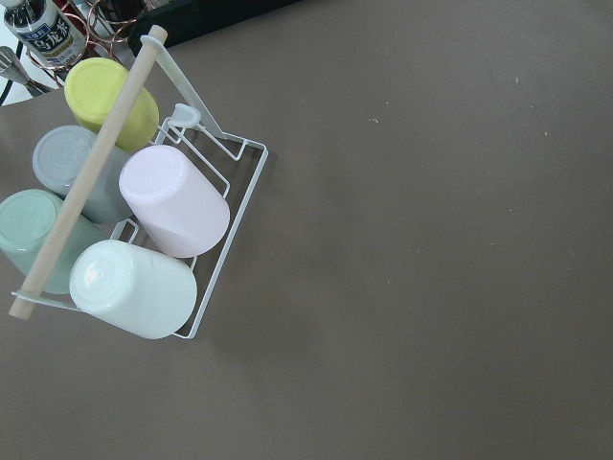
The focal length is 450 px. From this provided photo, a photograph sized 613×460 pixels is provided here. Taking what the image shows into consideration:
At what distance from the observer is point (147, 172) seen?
34.7 cm

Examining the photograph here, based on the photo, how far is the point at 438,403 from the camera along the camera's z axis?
0.426 metres

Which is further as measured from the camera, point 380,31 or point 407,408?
point 380,31

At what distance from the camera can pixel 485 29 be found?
526mm

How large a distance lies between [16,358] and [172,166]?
1.052 feet

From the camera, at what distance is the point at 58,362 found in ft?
1.582

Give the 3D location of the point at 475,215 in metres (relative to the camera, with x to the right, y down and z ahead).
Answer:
(0.178, -0.018, 0.469)

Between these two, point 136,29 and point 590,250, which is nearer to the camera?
point 590,250

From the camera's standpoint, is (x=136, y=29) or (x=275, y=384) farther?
(x=136, y=29)

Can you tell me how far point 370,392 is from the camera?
0.436 meters

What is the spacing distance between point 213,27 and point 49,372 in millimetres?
452

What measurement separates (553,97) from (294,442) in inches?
18.06

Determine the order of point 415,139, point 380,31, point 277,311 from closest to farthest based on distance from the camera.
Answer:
point 277,311 → point 415,139 → point 380,31

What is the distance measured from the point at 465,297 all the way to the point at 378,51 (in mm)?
305

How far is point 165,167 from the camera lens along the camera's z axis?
1.140 ft

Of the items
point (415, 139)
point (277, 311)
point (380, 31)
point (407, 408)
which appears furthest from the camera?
point (380, 31)

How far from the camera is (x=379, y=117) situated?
51.3 cm

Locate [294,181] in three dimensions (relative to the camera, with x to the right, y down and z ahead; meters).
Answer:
(-0.014, -0.058, 0.505)

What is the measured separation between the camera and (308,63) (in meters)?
0.543

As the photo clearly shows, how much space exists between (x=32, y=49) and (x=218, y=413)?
0.492m

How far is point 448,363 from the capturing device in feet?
1.425

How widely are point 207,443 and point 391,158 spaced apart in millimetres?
354

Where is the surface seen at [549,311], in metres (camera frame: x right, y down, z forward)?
(0.237, 0.078, 0.436)
